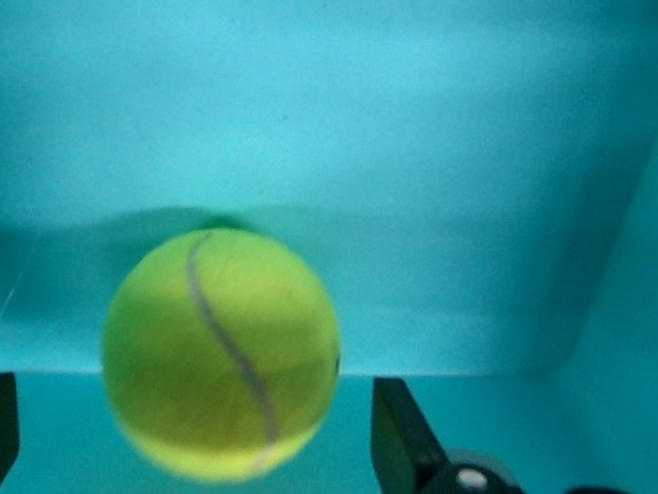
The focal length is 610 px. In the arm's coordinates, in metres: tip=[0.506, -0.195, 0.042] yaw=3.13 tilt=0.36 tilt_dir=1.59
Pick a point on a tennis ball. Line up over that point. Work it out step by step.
Tennis ball: at (221, 332)
Going straight down, the gripper lands at: (199, 390)
Offset right in the image ≈ 0.006 m
Offset up in the image ≈ 0.018 m
Image right, in the arm's axes = (cos(yaw), sin(yaw)) = (cos(3.13), sin(3.13)) = (-1.000, 0.012)
Image up, in the arm's axes = (-sin(yaw), cos(yaw)) = (-0.012, -1.000)
Move = offset right × image right + offset up × image up = 0.006 × (-1.000, 0.012) + 0.018 × (-0.012, -1.000) = (-0.006, -0.018) m
New position = tip + move = (0.506, -0.195) + (-0.006, -0.018) = (0.500, -0.213) m
Distance to move = √((-0.006)² + (-0.018)²) = 0.019 m
Lined up before moving (within 0.02 m)? 0.019 < 0.02, so yes
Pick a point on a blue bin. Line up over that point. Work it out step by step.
Blue bin: at (410, 33)
Going straight down, the gripper lands at: (199, 390)
Offset right in the image ≈ 0.058 m
Offset up in the image ≈ 0.085 m
Image right, in the arm's axes = (cos(yaw), sin(yaw)) = (cos(3.13), sin(3.13)) = (-1.000, 0.012)
Image up, in the arm's axes = (-sin(yaw), cos(yaw)) = (-0.012, -1.000)
Move = offset right × image right + offset up × image up = 0.058 × (-1.000, 0.012) + 0.085 × (-0.012, -1.000) = (-0.059, -0.084) m
New position = tip + move = (0.506, -0.195) + (-0.059, -0.084) = (0.447, -0.279) m
Distance to move = √((-0.059)² + (-0.084)²) = 0.103 m
Lined up before moving (within 0.02 m)? 0.103 ≥ 0.02, so no
